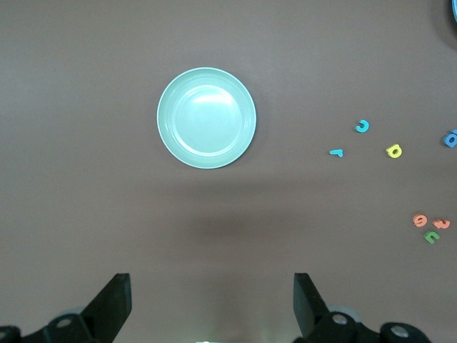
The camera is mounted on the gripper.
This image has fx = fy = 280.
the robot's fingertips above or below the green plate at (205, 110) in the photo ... below
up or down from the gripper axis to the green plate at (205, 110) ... up
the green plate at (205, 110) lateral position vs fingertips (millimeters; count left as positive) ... 42
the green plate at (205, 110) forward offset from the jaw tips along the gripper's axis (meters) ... 0.412
